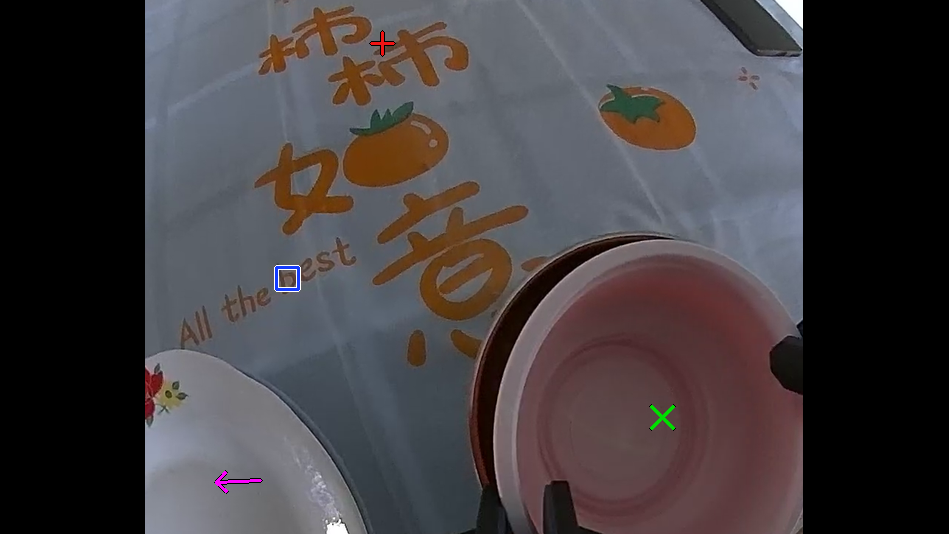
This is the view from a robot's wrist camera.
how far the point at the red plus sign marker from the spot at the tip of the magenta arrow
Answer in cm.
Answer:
Roughly 27.2 cm.
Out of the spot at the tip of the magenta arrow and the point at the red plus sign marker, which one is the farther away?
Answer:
The point at the red plus sign marker is deeper.
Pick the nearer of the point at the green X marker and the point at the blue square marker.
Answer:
the point at the green X marker
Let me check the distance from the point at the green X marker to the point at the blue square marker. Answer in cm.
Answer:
Estimated: 18.2 cm.
